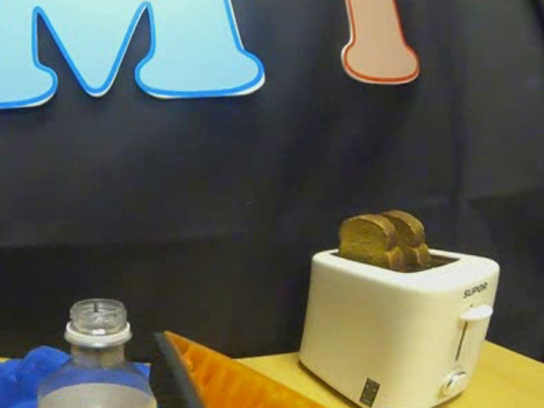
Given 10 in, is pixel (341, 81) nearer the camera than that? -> Nope
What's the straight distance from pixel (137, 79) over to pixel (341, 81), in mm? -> 264 mm
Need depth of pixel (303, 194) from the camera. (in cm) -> 53.9 cm
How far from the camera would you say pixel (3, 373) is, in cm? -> 34.2 cm
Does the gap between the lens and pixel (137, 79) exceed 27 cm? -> Yep
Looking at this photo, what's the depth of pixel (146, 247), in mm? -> 487 mm
